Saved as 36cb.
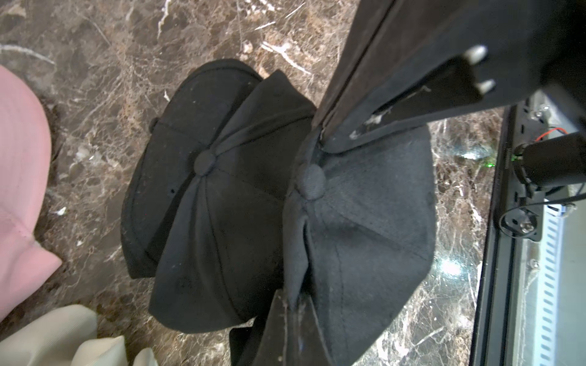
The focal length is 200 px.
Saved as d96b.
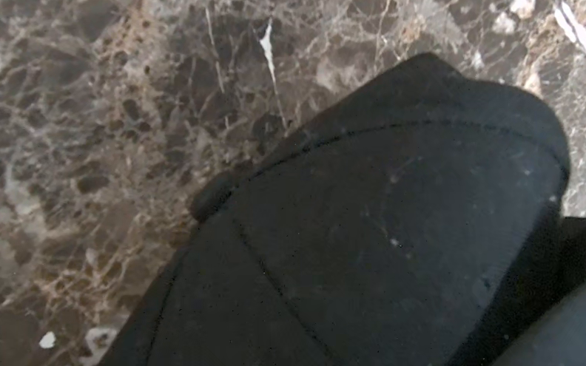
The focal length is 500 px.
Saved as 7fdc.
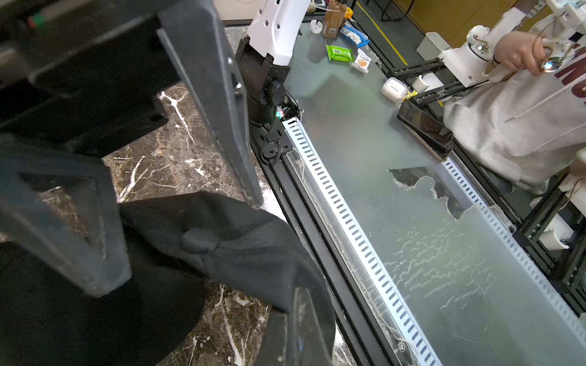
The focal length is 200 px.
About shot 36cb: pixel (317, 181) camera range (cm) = 8.7
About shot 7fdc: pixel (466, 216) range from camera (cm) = 50.0
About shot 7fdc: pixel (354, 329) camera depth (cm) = 33.7
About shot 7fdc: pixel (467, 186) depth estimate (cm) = 54.3
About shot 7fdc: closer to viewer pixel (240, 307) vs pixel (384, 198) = pixel (240, 307)
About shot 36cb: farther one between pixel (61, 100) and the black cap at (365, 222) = pixel (61, 100)
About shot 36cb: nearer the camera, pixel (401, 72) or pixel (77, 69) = pixel (401, 72)
